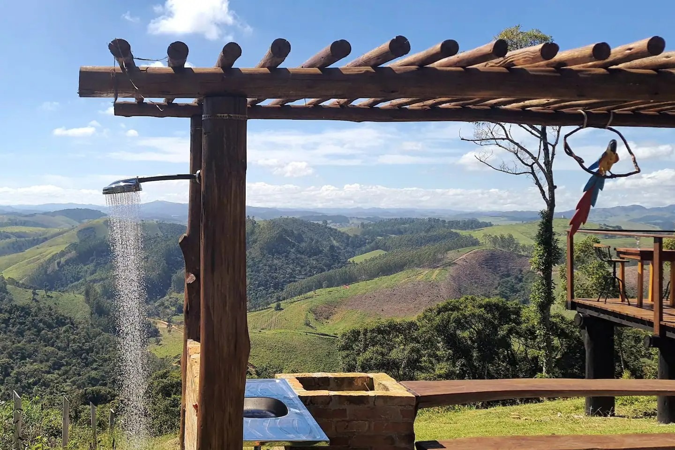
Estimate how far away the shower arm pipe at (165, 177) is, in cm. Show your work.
Opposite edges: (137, 177), (200, 176)
Real size ≈ 31.3 cm
Size in the image = √((200 − 137)² + (177 − 176)²) = 63 px
Focal length ≈ 570 px
Depth = focal length × real size ÷ size in the image = 570 × 31.3 ÷ 63 = 283.2 cm
